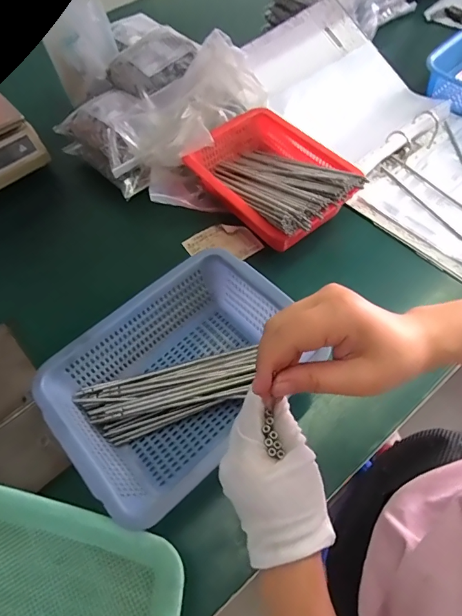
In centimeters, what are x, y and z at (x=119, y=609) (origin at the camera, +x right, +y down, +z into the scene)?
(-12.0, 32.3, 44.0)

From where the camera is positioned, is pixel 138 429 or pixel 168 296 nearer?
pixel 138 429

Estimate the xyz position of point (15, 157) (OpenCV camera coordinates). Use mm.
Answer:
(-379, -265, 723)

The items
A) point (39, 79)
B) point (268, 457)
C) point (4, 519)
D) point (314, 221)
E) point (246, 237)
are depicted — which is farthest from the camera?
point (39, 79)

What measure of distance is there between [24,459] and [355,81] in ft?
2.828

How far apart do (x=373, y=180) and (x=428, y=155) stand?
0.354ft

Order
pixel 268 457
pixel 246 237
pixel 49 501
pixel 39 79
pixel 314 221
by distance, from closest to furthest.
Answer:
1. pixel 268 457
2. pixel 49 501
3. pixel 314 221
4. pixel 246 237
5. pixel 39 79

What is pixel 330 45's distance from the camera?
0.832m

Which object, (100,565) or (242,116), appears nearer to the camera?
(100,565)

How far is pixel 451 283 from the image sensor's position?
24.23 inches

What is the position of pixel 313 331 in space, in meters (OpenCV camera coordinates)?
(0.049, 0.014, 0.240)

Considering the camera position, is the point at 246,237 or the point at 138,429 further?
the point at 246,237

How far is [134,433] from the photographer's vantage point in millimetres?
519

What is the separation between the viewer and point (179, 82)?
697 mm

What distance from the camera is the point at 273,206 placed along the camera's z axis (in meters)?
0.597

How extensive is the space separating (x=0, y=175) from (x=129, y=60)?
0.992 ft

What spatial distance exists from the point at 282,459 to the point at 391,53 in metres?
1.051

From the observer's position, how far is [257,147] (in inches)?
29.15

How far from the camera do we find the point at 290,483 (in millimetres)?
276

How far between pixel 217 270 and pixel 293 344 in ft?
1.131

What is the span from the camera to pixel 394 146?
70.9cm

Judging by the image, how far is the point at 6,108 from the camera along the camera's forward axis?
2.323 ft

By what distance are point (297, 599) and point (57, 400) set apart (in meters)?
0.334
